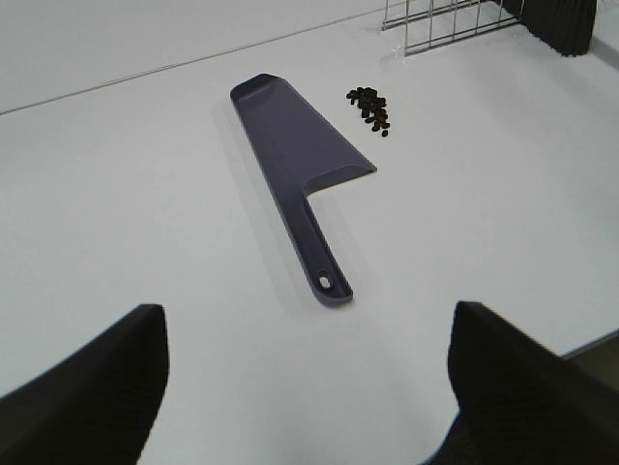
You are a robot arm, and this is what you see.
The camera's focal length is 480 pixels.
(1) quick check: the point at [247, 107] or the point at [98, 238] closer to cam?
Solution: In the comparison between the point at [247, 107] and the point at [98, 238], the closer to the camera is the point at [98, 238].
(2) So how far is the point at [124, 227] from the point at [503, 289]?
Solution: The distance of the point at [124, 227] from the point at [503, 289] is about 37.0 centimetres.
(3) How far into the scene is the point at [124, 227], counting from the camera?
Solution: In camera coordinates, the point at [124, 227] has a depth of 49.5 centimetres.
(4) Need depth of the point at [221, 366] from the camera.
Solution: The point at [221, 366] sits 38.5 centimetres from the camera.
